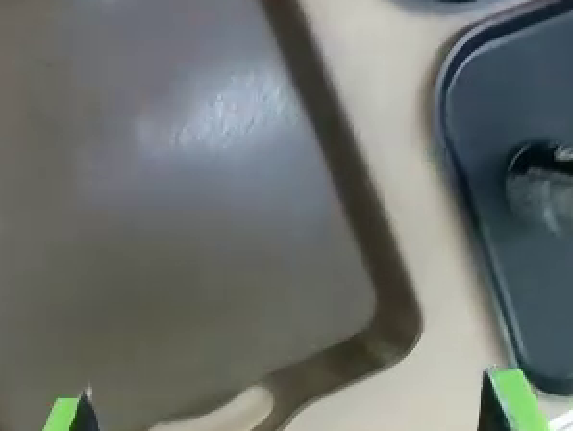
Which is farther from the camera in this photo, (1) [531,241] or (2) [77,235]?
(1) [531,241]

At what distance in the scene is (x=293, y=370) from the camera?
41.7cm

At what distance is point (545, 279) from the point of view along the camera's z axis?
439mm

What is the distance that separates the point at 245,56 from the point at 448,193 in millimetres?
148

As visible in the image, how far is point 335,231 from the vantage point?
1.344 ft

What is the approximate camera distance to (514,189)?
40.4cm

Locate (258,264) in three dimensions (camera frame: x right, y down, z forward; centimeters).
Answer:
(-1.6, 2.9, 40.6)

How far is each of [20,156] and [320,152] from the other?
0.564ft

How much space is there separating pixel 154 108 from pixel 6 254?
121mm

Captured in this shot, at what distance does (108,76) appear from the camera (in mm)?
375

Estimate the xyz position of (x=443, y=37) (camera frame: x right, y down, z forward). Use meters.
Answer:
(0.095, -0.106, 0.403)

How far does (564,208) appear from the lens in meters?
0.346

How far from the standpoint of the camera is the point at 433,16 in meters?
0.400

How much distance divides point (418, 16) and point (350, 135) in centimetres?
8.5

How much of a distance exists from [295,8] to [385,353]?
207mm

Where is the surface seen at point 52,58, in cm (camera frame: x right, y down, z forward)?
(-13.0, -8.7, 36.8)

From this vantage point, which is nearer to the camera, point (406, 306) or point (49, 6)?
point (49, 6)

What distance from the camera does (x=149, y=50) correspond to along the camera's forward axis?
376mm

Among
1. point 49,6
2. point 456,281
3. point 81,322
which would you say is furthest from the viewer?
point 456,281

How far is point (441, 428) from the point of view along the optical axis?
17.46 inches

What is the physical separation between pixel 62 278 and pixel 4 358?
0.210ft

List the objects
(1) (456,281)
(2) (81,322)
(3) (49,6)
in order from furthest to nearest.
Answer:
1. (1) (456,281)
2. (2) (81,322)
3. (3) (49,6)

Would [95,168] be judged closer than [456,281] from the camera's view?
Yes
